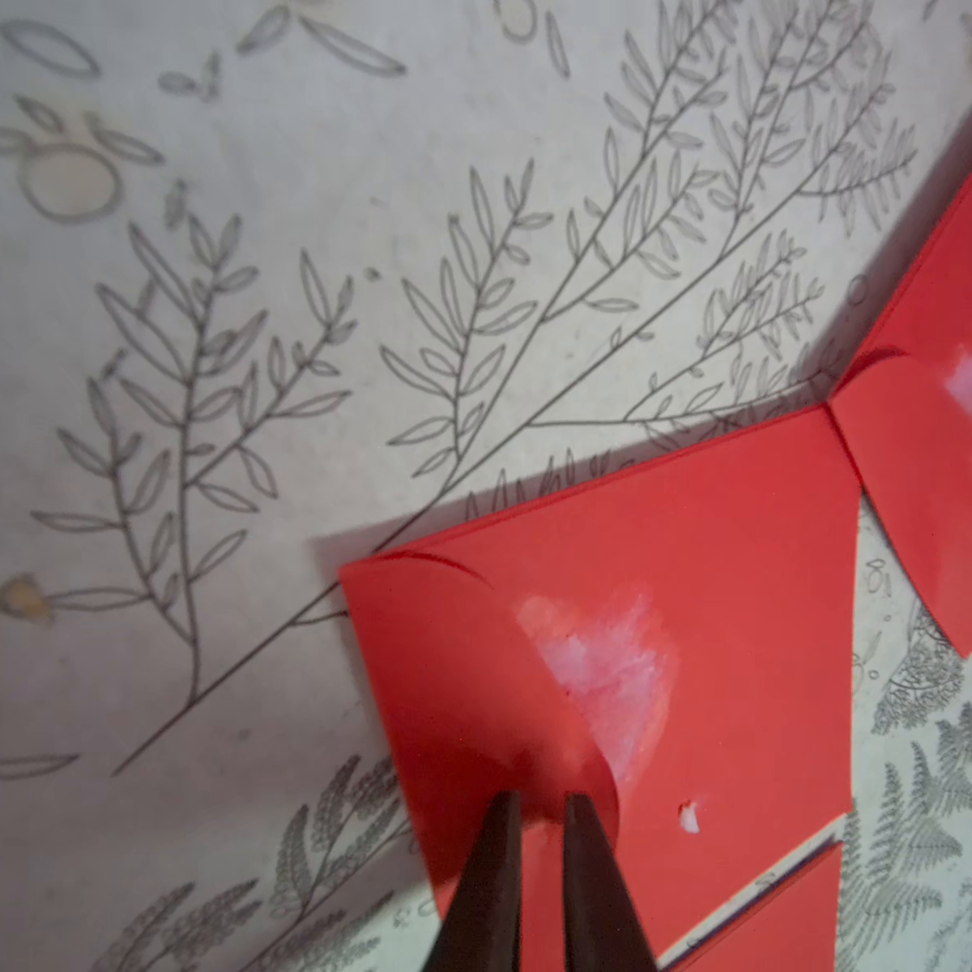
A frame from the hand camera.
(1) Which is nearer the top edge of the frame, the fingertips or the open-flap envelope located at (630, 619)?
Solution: The open-flap envelope located at (630, 619) is nearer the top of the frame than the fingertips.
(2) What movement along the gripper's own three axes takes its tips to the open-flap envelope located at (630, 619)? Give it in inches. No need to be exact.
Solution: Go 1 inch right, 1 inch up and 1 inch forward.
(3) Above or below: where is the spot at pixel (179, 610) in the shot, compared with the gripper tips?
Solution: In the shot, the spot at pixel (179, 610) is above the gripper tips.
